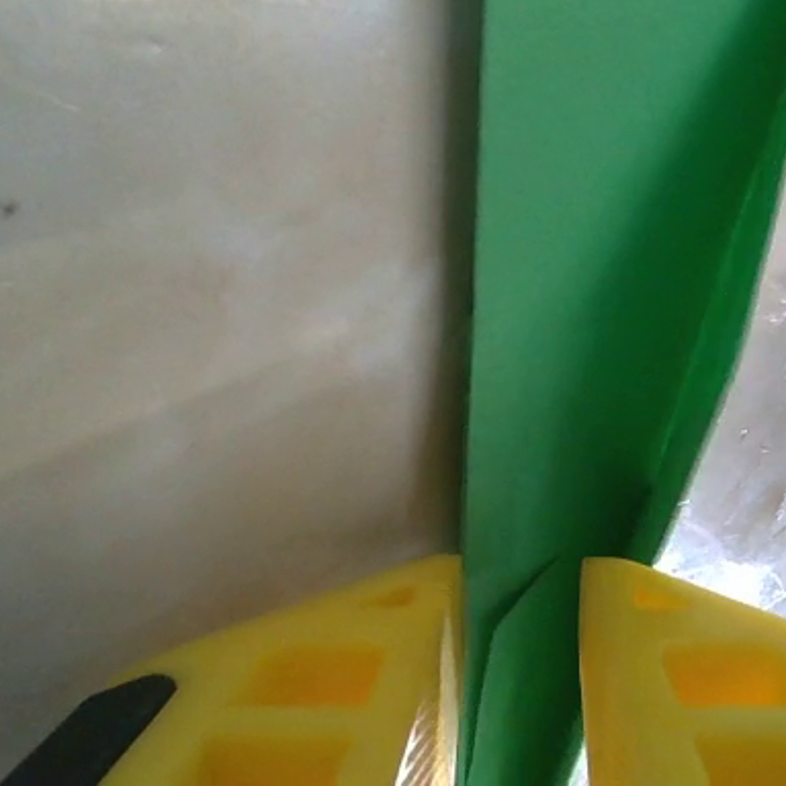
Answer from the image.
Q1. Looking at the wrist camera feed, what's the up/down separation between the green paper at <633, 172> and the gripper's pointing line in cm? Reply in plain English.
A1. The vertical component of the green paper at <633, 172>'s offset from the gripper axis, in the wrist image, is 4.1 cm up.

Q2. How far is it, along the gripper's heading, from the fingertips to the green paper at <633, 172> in cm? Reply in plain English.
A2. The fingertips would draw level with the green paper at <633, 172> after a forward move of 3.2 cm.

Q3. You're trying to reach the green paper at <633, 172>. Move left or right? Reply in plain English.
A3. To reach the green paper at <633, 172>, the hand has to go right.

